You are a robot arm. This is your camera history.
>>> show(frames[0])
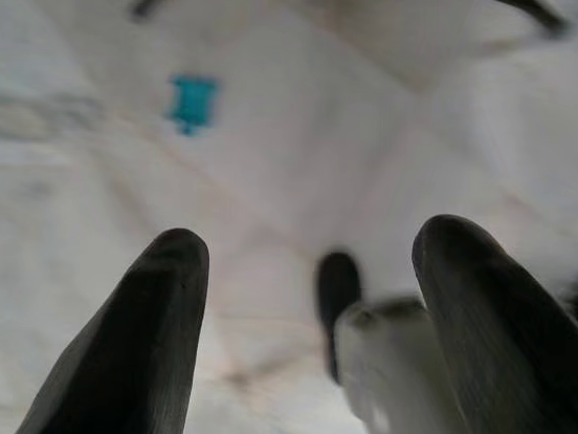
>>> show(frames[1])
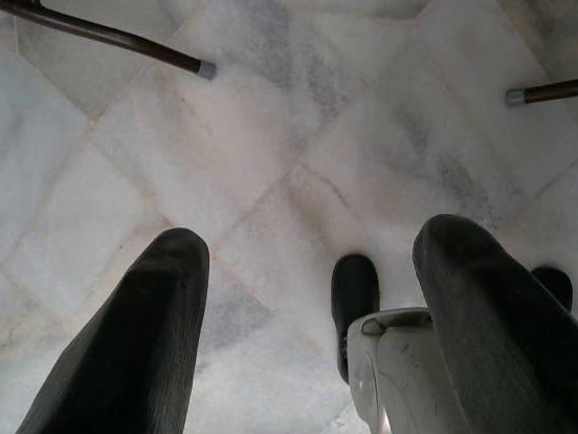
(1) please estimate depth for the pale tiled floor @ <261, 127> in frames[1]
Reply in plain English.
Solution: The photo places the pale tiled floor @ <261, 127> in frames[1] at a depth of 64.8 cm.
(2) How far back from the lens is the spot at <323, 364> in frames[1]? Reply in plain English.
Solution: From where the picture was taken, the spot at <323, 364> in frames[1] is about 64.6 cm away.
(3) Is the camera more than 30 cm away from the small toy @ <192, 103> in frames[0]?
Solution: Yes
